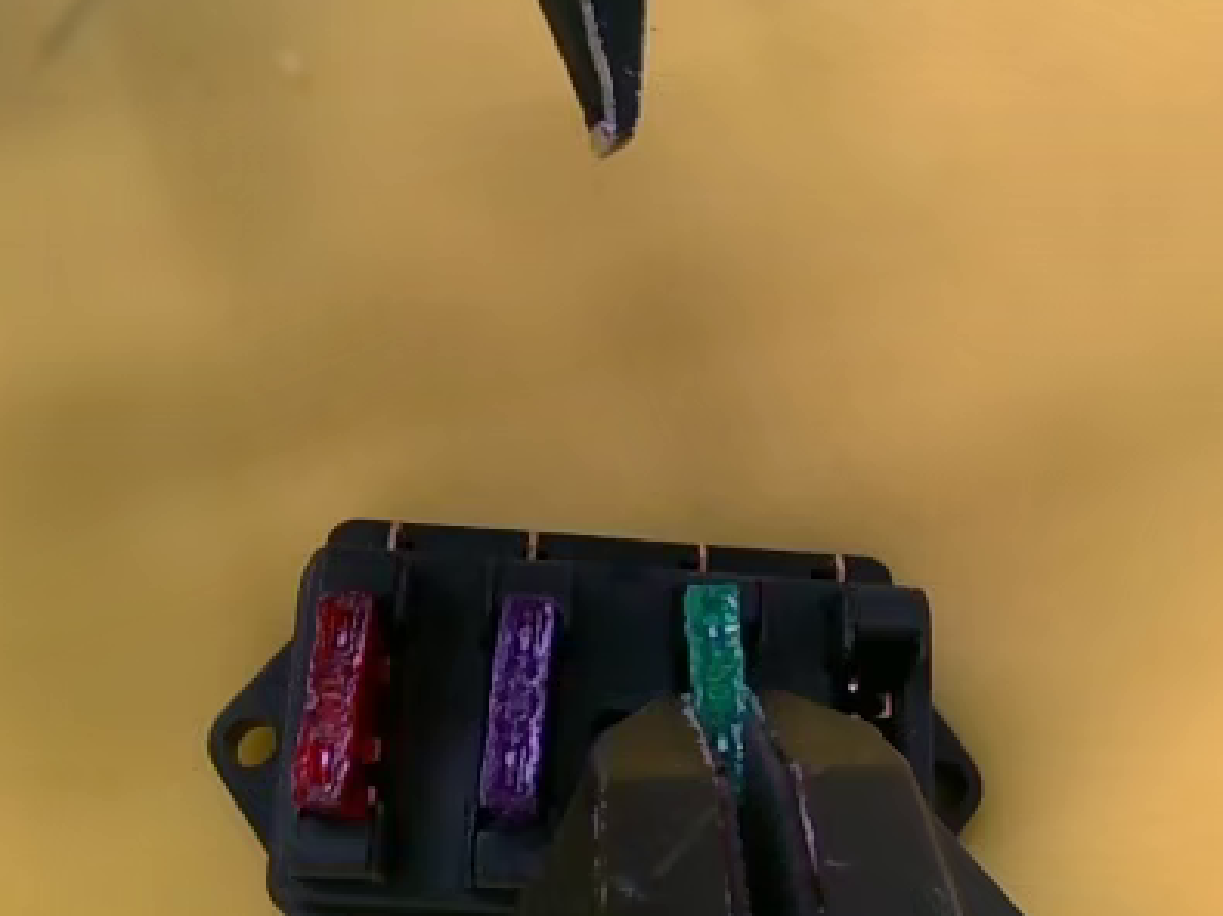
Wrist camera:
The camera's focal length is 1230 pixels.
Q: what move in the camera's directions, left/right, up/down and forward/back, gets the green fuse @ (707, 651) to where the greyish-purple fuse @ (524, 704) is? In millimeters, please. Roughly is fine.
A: 17 millimeters left, 5 millimeters down, 9 millimeters forward
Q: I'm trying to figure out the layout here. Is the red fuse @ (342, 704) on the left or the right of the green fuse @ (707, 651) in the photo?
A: left
